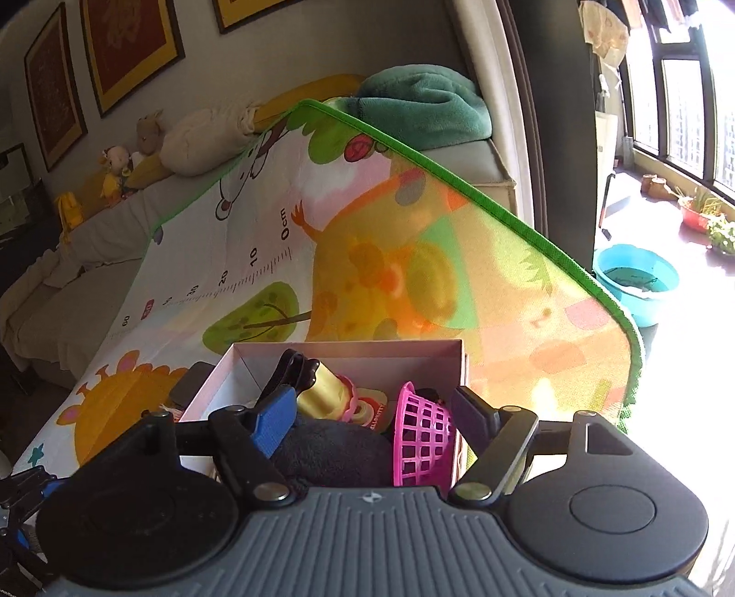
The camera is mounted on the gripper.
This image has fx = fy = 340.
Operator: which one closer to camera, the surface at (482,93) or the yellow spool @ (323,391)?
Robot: The yellow spool @ (323,391).
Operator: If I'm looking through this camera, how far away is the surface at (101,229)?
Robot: ~132.5 centimeters.
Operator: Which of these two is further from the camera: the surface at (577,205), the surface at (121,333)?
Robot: The surface at (577,205).
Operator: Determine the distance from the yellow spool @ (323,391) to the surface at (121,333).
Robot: ~75.1 centimeters.
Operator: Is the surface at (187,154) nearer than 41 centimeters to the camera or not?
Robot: No.
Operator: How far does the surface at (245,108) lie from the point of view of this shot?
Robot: ~88.8 centimeters.
